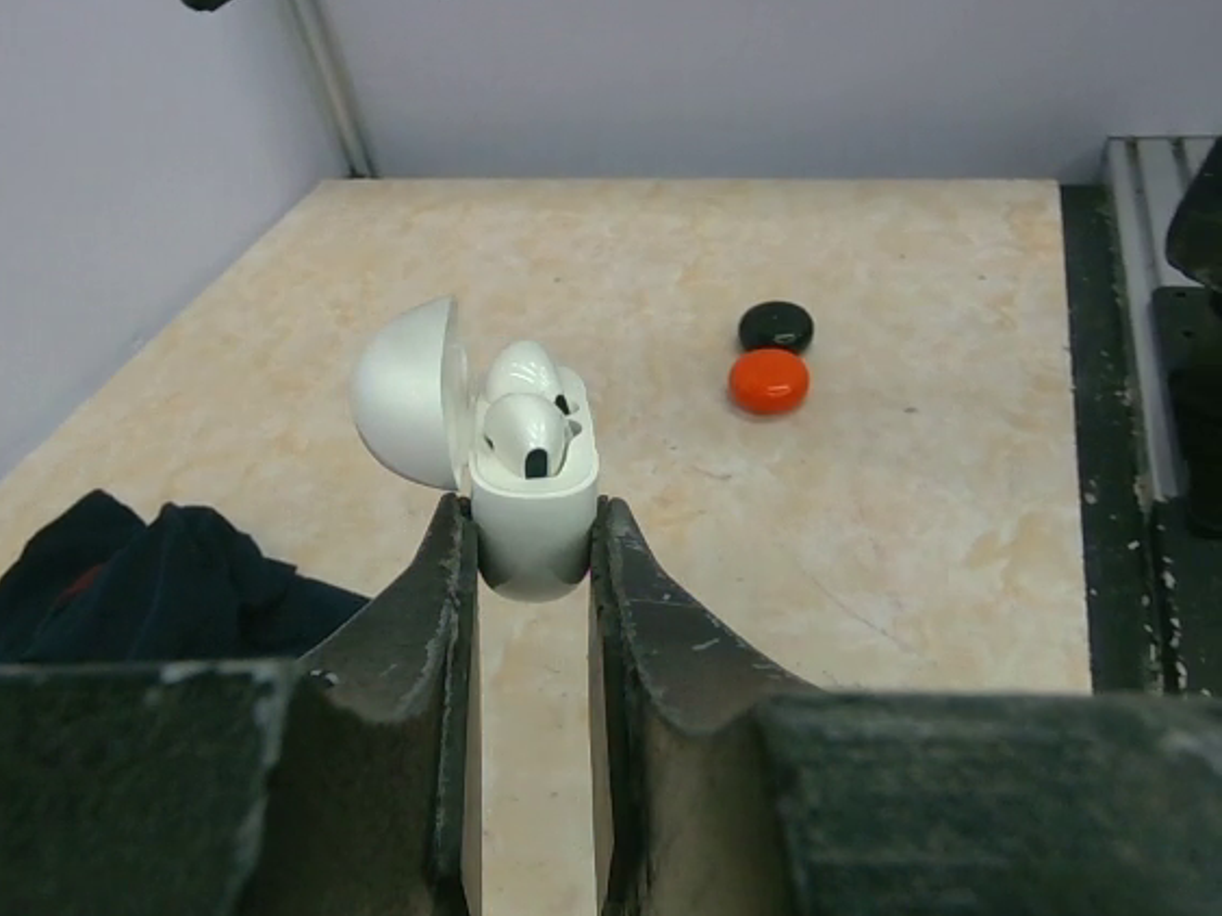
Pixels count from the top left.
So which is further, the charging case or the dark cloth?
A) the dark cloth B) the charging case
A
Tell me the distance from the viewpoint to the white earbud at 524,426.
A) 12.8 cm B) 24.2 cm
A
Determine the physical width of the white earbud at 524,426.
1.3 cm
